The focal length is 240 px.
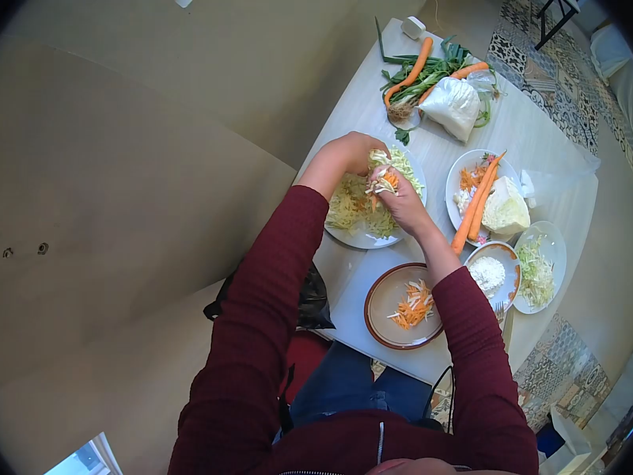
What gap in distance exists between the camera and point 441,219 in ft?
1.509

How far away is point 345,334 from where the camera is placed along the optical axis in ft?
1.712

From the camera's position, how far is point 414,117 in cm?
44.9

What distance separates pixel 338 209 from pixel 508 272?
1.349 feet

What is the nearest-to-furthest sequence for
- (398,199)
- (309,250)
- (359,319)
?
(309,250)
(398,199)
(359,319)

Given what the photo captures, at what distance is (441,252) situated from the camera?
337mm

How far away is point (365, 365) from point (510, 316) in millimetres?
410

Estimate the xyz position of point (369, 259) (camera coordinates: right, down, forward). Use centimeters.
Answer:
(10.9, 4.6, 49.1)

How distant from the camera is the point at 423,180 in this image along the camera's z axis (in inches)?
17.48

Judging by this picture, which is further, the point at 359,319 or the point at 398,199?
the point at 359,319

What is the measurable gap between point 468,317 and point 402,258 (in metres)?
0.203

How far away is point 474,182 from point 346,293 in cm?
37.0

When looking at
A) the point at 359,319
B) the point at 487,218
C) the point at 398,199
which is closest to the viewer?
the point at 398,199

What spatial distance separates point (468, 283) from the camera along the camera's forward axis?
311mm

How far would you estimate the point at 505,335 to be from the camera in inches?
17.62

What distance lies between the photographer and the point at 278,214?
29.4 cm

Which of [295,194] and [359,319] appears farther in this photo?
[359,319]

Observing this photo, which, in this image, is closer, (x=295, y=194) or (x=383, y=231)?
(x=295, y=194)

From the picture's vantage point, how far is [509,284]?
16.06 inches

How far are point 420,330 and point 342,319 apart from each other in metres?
0.173

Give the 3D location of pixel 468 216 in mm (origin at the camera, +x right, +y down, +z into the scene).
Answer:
(297, -42, 407)

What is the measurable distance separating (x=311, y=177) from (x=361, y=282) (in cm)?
28.0

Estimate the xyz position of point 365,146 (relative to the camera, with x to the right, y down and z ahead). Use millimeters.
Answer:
(75, -138, 346)
